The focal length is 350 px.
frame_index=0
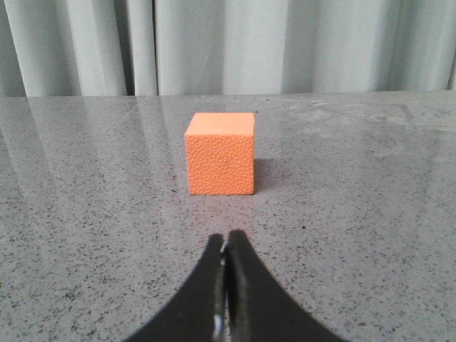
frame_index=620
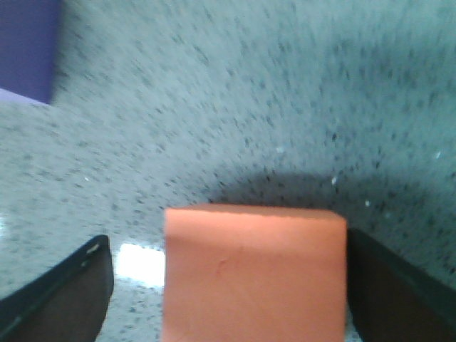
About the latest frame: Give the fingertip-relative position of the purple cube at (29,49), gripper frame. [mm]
Left by 100 mm, up by 62 mm, forward by 83 mm

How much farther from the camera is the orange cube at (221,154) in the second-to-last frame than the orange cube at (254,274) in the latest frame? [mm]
192 mm

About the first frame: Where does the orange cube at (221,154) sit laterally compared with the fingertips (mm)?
Left by 8 mm

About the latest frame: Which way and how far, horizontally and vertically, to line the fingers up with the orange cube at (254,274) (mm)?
Right by 6 mm, down by 1 mm

